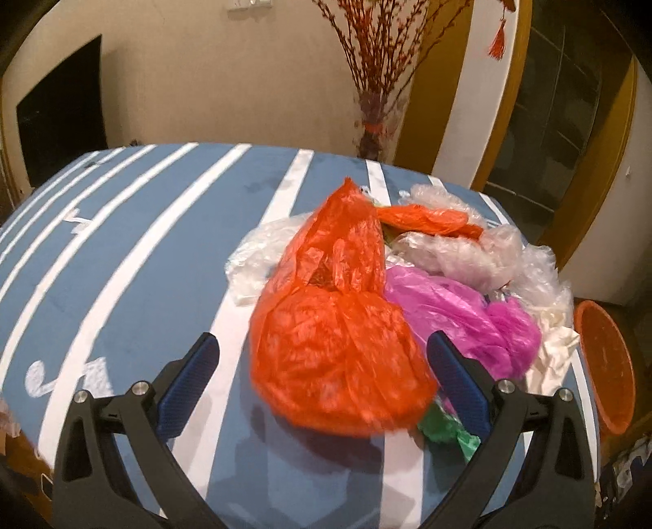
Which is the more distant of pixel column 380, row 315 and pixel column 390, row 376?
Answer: pixel column 380, row 315
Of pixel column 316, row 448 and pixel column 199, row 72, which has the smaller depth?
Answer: pixel column 316, row 448
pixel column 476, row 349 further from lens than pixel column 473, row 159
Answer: no
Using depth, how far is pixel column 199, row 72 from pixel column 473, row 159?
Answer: ~112.6 centimeters
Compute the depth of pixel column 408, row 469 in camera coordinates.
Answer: ~11.5 centimeters
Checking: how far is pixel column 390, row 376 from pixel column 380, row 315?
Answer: ~3.3 centimeters
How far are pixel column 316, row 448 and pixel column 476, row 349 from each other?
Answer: ~12.1 centimeters
